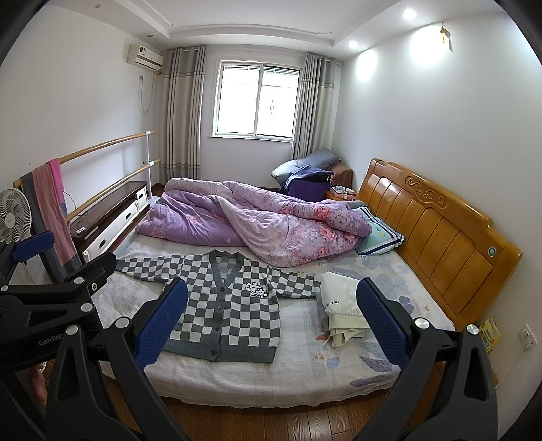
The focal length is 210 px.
**Give me the depth of the folded white garment at pixel <342, 305>.**
Its depth is about 0.79 m.

**Relative to the camera, is the spot at <409, 75> nearer than the spot at <148, 112>? (yes/no)**
Yes

**Please tell me the depth of the spot at <172, 151> as seen from the camera.**
Roughly 3.02 m.

**Is the spot at <300, 197> nearer to the point the photo was taken from than the spot at <209, 174>? (yes/no)**
Yes

**Tell me if the spot at <319, 55> is nearer to the camera than 1 m. (yes/no)**
No

